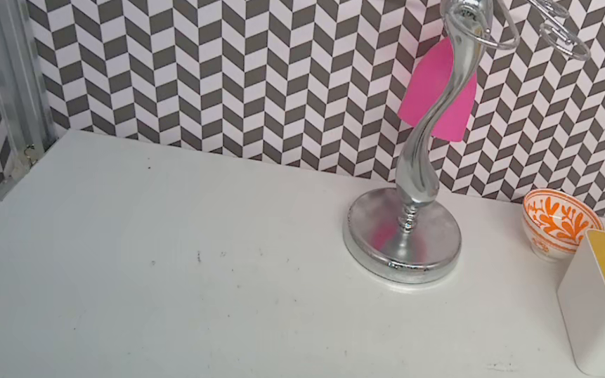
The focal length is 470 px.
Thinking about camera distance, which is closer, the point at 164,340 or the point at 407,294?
the point at 164,340

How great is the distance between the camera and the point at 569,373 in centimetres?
44.3

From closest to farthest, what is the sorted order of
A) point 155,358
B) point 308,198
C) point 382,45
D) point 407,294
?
1. point 155,358
2. point 407,294
3. point 382,45
4. point 308,198

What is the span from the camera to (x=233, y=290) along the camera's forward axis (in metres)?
0.506

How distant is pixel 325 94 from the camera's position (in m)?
0.620

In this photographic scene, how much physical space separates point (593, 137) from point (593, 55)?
0.119 m

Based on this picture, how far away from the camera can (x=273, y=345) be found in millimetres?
458

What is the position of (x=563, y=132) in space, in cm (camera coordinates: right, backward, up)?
(37.5, -61.1, 7.7)

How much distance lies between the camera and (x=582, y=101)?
0.582 metres

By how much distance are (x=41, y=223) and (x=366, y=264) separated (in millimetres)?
328

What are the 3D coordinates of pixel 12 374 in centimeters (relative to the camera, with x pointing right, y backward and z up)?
(-21.1, -43.5, -13.4)

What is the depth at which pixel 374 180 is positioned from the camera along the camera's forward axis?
26.64 inches

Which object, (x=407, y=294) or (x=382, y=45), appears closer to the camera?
(x=407, y=294)

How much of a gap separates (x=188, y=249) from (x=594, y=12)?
54.4 cm

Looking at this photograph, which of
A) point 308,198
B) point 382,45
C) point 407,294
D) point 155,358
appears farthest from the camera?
point 308,198

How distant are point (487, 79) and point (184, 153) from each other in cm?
40.6

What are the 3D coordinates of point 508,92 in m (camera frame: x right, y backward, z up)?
(0.277, -0.589, 0.122)

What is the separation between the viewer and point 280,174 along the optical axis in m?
0.660

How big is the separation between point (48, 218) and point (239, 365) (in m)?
0.259

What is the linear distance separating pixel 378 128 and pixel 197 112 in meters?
0.229

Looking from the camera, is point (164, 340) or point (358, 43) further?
point (358, 43)

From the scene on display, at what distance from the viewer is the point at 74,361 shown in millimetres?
444

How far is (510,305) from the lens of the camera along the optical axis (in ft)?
1.678
